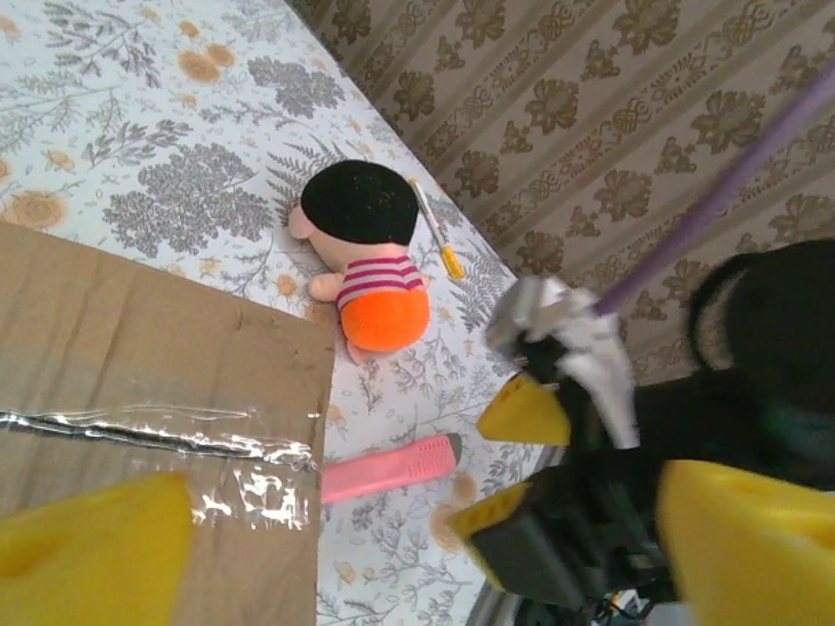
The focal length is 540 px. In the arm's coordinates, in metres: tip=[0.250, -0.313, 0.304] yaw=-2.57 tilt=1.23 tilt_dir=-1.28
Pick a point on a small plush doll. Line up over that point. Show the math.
Small plush doll: pixel (361, 261)
Going straight down, the gripper lands at: (191, 601)
Offset right in the image ~ 0.109 m
Offset up in the image ~ 0.283 m
Image right, in the arm's axes = (cos(yaw), sin(yaw)) = (cos(-2.57), sin(-2.57)) = (-0.841, -0.541)
Image up, in the arm's axes = (-sin(yaw), cos(yaw)) = (0.541, -0.841)
Move = offset right * image right + offset up * image up = 0.109 * (-0.841, -0.541) + 0.283 * (0.541, -0.841) = (0.061, -0.297) m
Goal = tip + move = (0.250, -0.313) + (0.061, -0.297) = (0.311, -0.610) m
Distance to move = sqrt(0.061**2 + (-0.297)**2) = 0.303 m
Lined up already (within 0.02 m)? 0.303 >= 0.02, so no
